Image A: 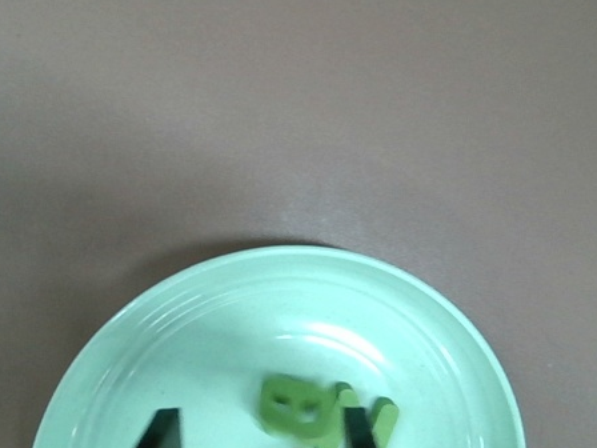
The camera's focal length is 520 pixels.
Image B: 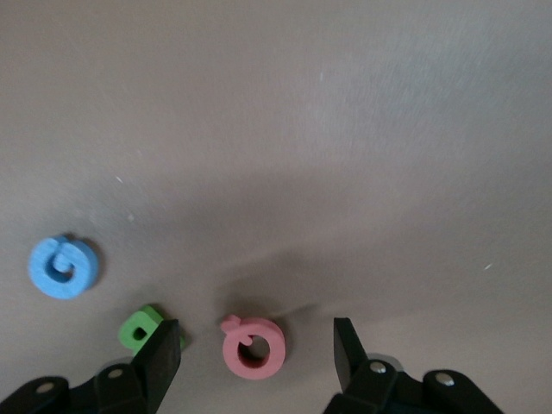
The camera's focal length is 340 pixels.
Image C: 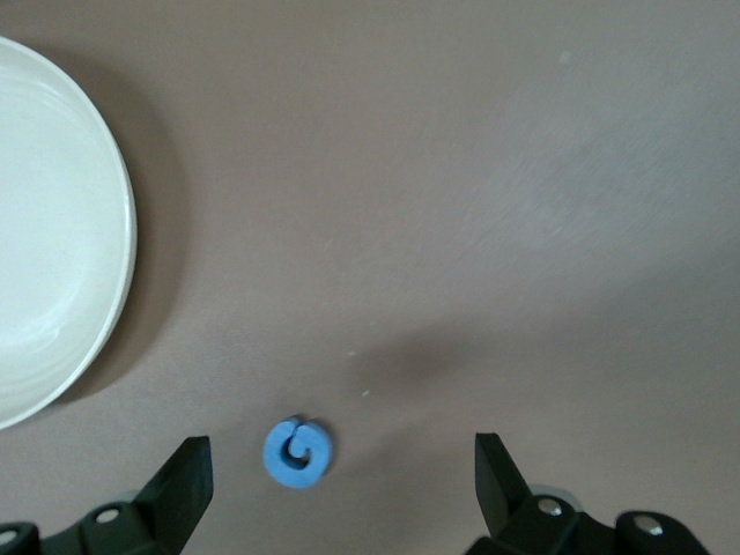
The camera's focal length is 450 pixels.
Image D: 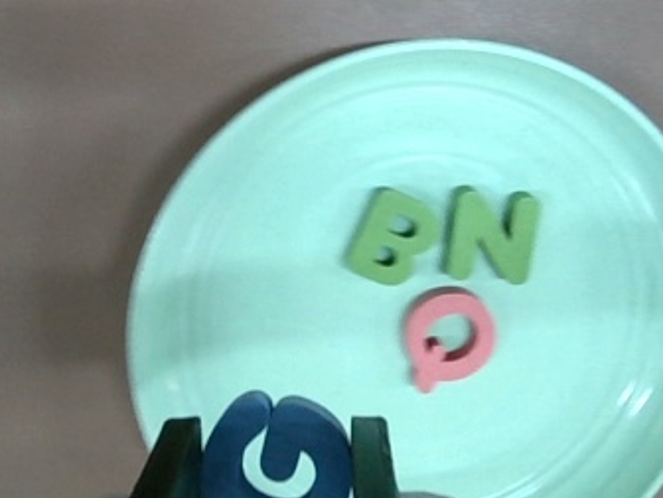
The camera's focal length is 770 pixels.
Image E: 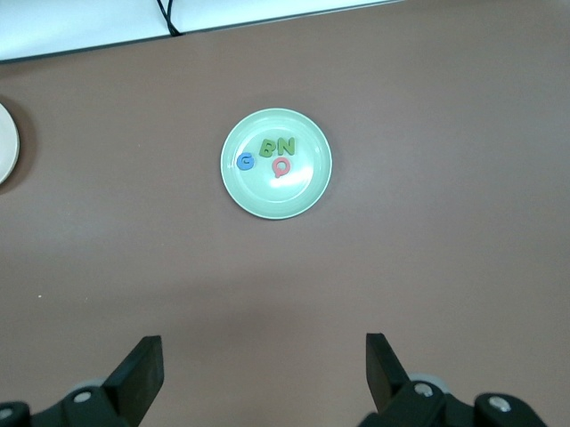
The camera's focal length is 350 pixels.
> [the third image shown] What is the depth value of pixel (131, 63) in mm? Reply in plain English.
The distance from the camera to pixel (131, 63) is 238mm.
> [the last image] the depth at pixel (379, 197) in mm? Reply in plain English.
The range from the camera to pixel (379, 197) is 635mm.
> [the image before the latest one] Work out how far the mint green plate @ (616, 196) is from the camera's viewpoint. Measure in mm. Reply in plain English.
The range from the camera to the mint green plate @ (616, 196) is 260mm.
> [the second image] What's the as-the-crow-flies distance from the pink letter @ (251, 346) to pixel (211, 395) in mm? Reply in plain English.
From the pink letter @ (251, 346) to pixel (211, 395) it is 38mm.
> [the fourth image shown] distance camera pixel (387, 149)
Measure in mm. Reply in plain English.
From the lens, pixel (387, 149) is about 252mm away.
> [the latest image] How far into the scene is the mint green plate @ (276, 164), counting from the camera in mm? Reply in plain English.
Relative to the camera, the mint green plate @ (276, 164) sits at a depth of 634mm.
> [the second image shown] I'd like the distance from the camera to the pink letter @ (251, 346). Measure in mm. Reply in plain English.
The distance between the lens and the pink letter @ (251, 346) is 181mm.
